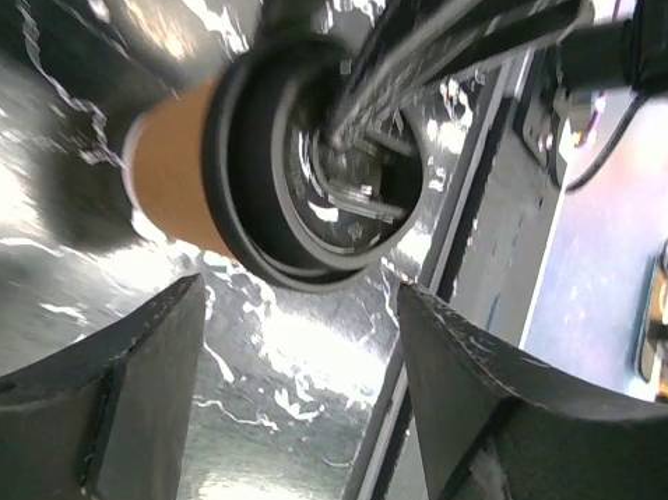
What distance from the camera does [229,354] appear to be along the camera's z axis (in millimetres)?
273

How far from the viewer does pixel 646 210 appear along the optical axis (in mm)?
728

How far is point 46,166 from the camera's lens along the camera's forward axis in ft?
0.67

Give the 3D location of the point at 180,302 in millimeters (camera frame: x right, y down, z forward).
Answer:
(-34, 11, 120)

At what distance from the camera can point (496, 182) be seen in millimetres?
447

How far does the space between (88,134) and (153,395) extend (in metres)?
0.15

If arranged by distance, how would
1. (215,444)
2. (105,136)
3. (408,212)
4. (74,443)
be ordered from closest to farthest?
(74,443) < (408,212) < (105,136) < (215,444)

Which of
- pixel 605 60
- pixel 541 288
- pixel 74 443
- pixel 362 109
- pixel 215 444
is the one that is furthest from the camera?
pixel 541 288

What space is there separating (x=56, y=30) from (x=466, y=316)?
334mm

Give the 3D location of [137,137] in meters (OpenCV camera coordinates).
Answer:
(-0.079, -0.045, 0.215)

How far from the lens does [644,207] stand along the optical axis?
72.7 centimetres

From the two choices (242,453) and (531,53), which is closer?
(242,453)

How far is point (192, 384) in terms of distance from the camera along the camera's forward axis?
0.13 m

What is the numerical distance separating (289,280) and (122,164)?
0.340ft

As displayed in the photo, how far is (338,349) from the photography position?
330 millimetres

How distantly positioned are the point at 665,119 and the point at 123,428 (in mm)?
875

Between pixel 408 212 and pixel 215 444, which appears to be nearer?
pixel 408 212

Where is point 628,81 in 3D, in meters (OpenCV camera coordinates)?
(0.245, -0.141, 0.455)

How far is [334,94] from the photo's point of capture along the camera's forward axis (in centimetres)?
16.9

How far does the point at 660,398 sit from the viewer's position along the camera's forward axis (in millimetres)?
845

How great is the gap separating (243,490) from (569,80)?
42.8 cm

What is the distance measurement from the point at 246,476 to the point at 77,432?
0.790 ft
